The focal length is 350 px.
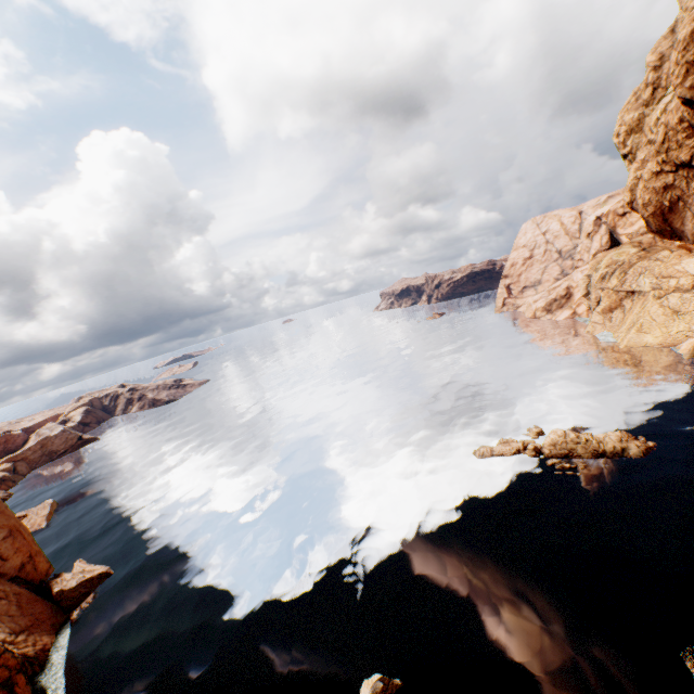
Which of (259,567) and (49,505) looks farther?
(49,505)

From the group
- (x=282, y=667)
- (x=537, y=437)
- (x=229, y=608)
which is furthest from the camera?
(x=537, y=437)

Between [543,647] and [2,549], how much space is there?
55890 mm

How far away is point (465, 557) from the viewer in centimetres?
2967

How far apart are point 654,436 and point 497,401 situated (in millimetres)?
20524

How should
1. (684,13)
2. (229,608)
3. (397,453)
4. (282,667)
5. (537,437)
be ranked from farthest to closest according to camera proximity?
(397,453) → (537,437) → (229,608) → (282,667) → (684,13)

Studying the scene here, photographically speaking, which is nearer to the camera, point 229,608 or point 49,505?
point 229,608

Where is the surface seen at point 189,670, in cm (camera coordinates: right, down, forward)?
(-1230, 2524, 2706)

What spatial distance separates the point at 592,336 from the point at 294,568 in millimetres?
71646

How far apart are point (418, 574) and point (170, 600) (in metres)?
25.0

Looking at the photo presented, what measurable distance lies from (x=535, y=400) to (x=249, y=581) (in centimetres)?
4492

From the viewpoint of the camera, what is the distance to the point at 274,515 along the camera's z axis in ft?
143

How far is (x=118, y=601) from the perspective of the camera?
36719mm

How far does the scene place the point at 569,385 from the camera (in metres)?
54.2

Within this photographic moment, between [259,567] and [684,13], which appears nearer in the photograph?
[684,13]

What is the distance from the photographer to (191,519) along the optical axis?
4800cm

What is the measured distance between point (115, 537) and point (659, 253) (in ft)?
343

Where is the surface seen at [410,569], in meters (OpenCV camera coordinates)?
(5.51, 19.36, 30.14)

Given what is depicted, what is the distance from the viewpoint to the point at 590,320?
245 feet

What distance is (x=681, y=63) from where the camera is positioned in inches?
604

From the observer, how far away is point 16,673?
27391 mm

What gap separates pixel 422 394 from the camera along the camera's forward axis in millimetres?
68125

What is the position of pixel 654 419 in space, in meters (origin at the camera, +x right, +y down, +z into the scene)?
(35.77, 8.39, 40.38)
